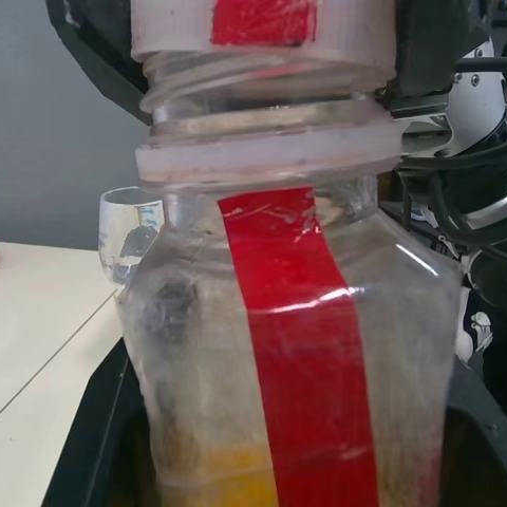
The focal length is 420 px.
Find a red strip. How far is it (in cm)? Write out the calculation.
Position in the image: (242, 21)
Opposite edges: (213, 23), (315, 23)
Span in the image = 315 − 213 = 102 px
Actual span ≈ 1.3 cm
Distance from the camera = focal length × actual span ÷ span in the image = 420 × 1.3 ÷ 102 = 5.4 cm
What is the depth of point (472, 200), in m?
0.243
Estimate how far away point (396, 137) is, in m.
0.065
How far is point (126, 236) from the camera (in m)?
0.334
